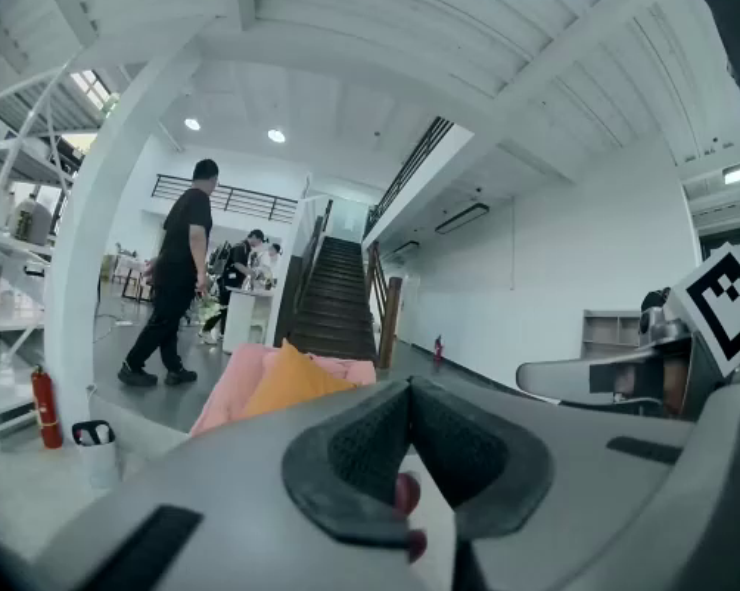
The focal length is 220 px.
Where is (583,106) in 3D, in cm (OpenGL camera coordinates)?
(161.3, 146.5, -88.9)

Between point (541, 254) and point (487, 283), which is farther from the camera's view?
point (487, 283)

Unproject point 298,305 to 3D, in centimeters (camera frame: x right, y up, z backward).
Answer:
(-118.2, -17.8, -370.1)

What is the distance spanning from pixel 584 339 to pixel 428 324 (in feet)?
10.543

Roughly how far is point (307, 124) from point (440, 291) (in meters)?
5.592

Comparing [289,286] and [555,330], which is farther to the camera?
[289,286]

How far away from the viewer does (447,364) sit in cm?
368.5

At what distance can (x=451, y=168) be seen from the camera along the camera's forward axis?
79.13 inches

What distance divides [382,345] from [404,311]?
285.4cm

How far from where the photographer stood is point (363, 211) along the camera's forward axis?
7853mm

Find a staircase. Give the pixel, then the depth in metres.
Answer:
[332,302], 4.055 metres

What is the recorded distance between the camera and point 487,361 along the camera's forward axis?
2777 mm

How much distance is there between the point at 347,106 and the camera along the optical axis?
428.4 cm

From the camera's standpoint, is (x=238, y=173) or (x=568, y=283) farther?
(x=238, y=173)

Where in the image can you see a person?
[176,271]

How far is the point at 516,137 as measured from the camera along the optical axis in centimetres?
133.1

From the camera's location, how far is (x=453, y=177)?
7.106 feet

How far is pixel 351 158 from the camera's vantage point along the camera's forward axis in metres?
6.247

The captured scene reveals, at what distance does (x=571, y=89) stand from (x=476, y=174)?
1.472m

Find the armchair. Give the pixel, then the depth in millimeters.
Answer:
[235,389], 809 millimeters
